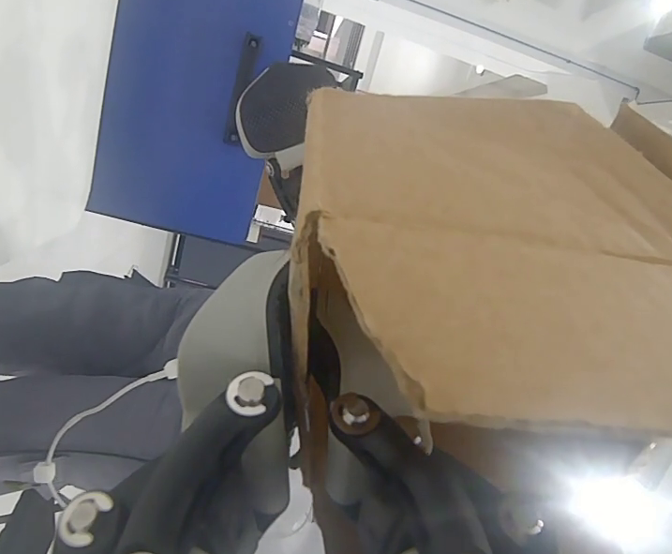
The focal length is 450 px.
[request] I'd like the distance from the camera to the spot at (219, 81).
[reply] 0.589 meters.
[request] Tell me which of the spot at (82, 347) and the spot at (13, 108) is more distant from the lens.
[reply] The spot at (82, 347).
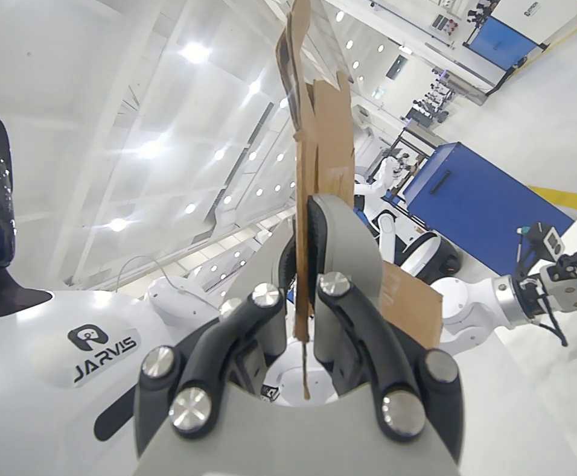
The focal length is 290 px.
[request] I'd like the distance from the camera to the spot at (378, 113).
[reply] 5.912 meters.
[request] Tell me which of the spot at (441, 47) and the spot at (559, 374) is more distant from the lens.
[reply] The spot at (441, 47).
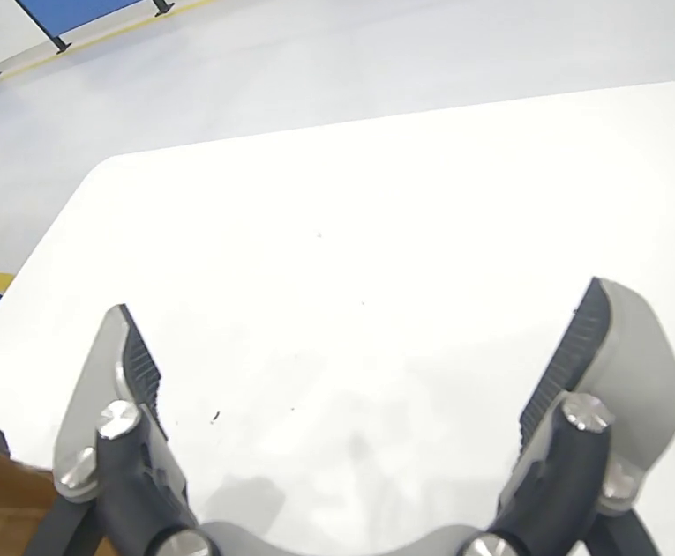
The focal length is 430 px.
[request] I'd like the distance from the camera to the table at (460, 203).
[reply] 0.416 meters.
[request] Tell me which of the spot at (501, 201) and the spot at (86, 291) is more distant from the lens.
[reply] The spot at (86, 291).
